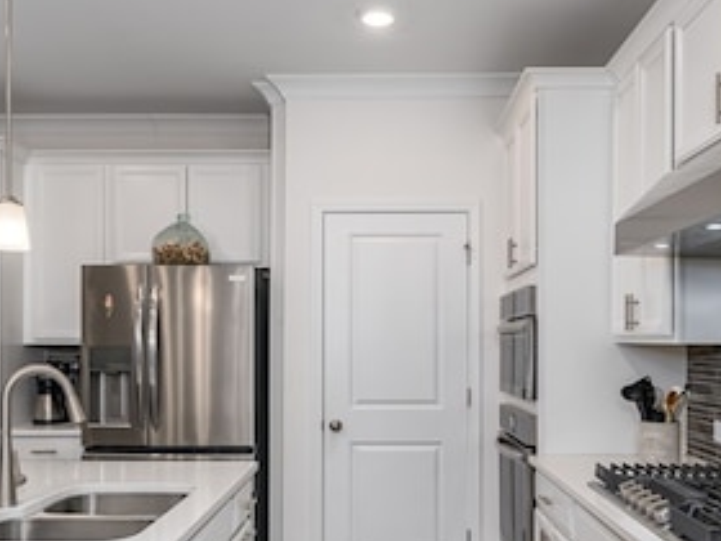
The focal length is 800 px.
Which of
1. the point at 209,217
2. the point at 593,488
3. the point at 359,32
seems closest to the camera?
the point at 593,488

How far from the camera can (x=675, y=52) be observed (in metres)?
2.57

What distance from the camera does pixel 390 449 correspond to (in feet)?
13.0

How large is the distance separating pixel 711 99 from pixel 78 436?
3414mm

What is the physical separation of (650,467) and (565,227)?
1.12 meters

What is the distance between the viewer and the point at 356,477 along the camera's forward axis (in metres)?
3.97

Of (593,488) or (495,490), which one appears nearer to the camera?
(593,488)

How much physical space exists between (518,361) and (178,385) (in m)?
1.70

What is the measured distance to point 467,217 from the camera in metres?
4.07

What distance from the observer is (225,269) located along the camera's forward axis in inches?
158

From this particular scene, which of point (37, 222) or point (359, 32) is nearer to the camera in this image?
point (359, 32)

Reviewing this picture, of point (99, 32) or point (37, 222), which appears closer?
point (99, 32)

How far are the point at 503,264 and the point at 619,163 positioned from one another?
38.3 inches

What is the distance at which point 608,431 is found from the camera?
3196 mm

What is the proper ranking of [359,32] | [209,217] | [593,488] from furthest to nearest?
[209,217] > [359,32] > [593,488]

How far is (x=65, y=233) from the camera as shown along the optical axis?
4.51 meters

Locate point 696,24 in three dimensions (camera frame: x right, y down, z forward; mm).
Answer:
(984, -710, 2399)

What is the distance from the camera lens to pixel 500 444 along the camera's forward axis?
149 inches

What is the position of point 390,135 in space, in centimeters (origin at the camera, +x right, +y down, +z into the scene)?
(15, -67, 413)

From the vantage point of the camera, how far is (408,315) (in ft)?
13.2

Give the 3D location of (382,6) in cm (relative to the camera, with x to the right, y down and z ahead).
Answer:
(9, -104, 329)

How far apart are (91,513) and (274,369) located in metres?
1.87

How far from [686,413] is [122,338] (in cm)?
267
